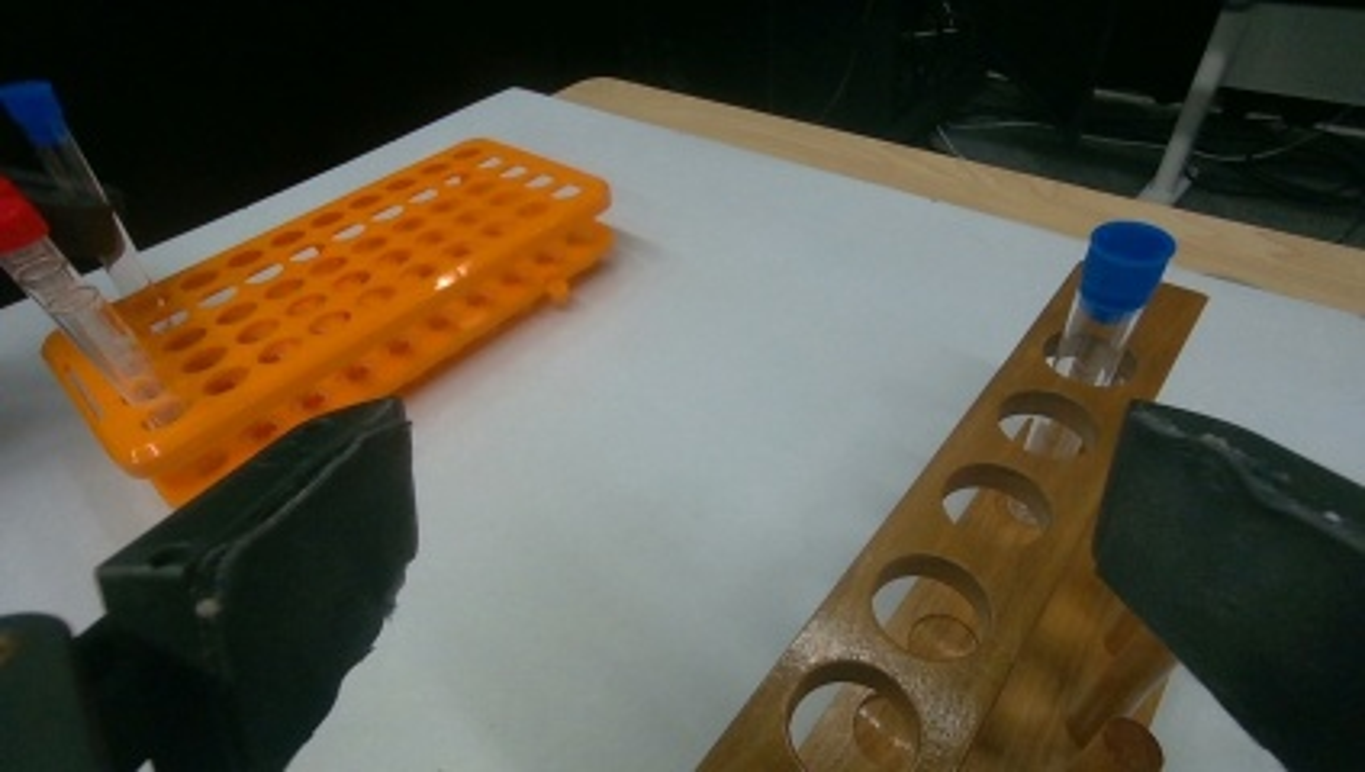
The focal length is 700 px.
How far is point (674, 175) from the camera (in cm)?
46.6
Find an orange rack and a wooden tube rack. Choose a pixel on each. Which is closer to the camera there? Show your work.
Orange rack: at (310, 320), depth ≈ 29.6 cm
Wooden tube rack: at (964, 667), depth ≈ 12.7 cm
Comparison: 12.7 < 29.6
Closer to the camera: wooden tube rack
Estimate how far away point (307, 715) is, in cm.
6.6
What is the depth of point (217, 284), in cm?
32.8
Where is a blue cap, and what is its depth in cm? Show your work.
Location: (1131, 249)
Edge pixels: (1095, 318), (1143, 223)
Size in pixels = √((1143 − 1095)² + (318 − 223)²) = 106 px
True size ≈ 2.3 cm
Depth = focal length × true size ÷ size in pixels = 700 × 2.3 ÷ 106 = 15.2 cm
